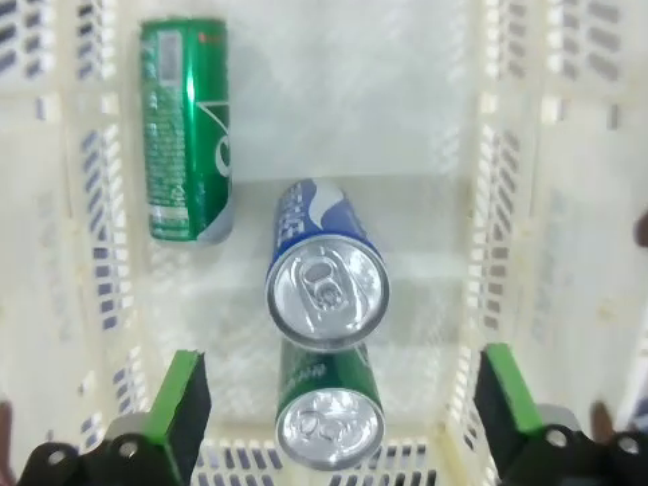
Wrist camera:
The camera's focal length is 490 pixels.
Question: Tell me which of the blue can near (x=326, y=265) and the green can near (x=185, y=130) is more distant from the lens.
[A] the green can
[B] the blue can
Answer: A

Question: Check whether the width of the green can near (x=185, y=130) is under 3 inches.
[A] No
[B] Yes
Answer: B

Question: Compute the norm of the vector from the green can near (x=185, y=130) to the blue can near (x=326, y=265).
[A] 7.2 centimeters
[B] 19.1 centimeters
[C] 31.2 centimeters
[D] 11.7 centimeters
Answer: D

